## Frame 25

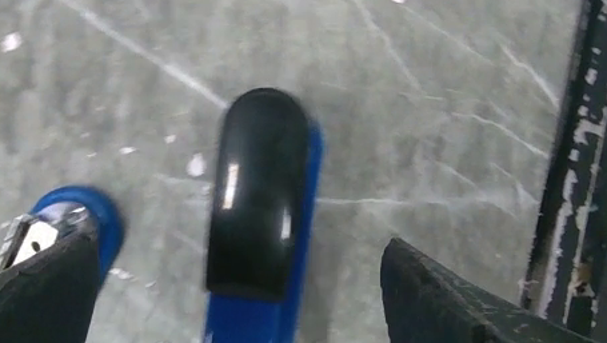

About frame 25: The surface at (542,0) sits 23.6 cm from the camera.
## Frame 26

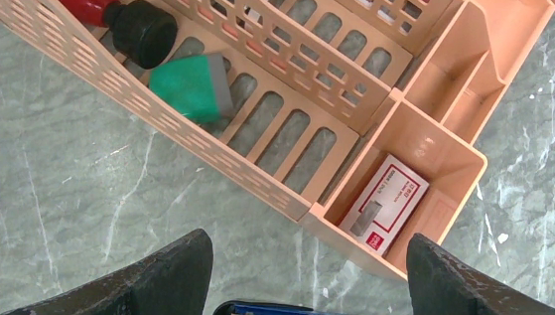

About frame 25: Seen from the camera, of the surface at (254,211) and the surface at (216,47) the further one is the surface at (216,47).
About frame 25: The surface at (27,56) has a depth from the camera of 23.2 cm.
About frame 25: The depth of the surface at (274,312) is 17.7 cm.
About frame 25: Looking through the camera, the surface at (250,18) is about 23.4 cm away.
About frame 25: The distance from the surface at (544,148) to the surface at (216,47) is 13.5 cm.
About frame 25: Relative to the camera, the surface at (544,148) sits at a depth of 23.0 cm.
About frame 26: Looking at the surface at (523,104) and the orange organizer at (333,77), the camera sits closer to the orange organizer at (333,77).
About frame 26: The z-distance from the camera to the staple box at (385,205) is 29.7 cm.
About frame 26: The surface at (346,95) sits 31.1 cm from the camera.
